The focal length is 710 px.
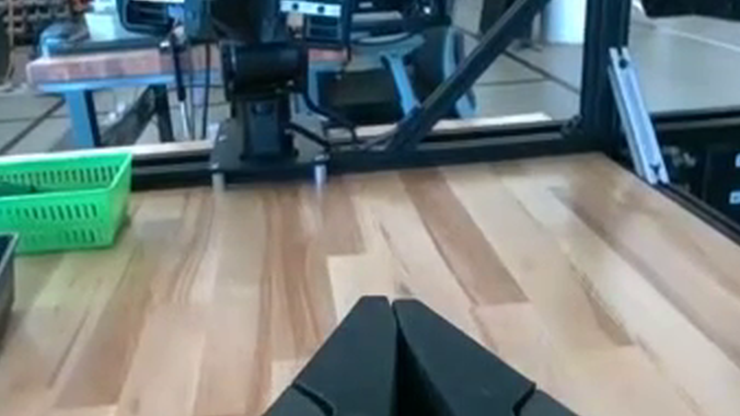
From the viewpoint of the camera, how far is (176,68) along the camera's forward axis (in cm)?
171.7

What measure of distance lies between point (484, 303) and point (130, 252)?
304 mm

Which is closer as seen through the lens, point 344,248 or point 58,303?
point 58,303

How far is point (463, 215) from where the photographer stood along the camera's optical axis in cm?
64.8

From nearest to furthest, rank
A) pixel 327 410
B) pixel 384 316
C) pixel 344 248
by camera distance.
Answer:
pixel 327 410 < pixel 384 316 < pixel 344 248

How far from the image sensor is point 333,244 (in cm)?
60.1

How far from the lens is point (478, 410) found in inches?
2.77

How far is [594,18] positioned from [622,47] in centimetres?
4.3

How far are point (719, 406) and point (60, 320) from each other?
0.42 m

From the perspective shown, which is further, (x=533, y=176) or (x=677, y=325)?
(x=533, y=176)

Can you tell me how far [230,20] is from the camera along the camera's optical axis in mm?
535

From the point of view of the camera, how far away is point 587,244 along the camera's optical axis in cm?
58.0

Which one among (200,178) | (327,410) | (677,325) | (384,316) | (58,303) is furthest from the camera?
(200,178)

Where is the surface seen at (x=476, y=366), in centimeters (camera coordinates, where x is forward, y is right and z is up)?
(8.1, 1.2, -1.8)

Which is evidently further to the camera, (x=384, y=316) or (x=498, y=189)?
(x=498, y=189)

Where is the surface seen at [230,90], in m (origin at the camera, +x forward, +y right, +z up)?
(0.727, -0.144, 0.121)

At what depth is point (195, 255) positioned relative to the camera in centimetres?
58.7

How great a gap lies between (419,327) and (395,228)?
533 millimetres

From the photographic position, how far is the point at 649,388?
0.40 m

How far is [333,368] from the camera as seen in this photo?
80mm

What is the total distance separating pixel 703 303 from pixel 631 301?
4.5 cm

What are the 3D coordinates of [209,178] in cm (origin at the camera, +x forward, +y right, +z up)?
(76.1, -17.5, 3.2)
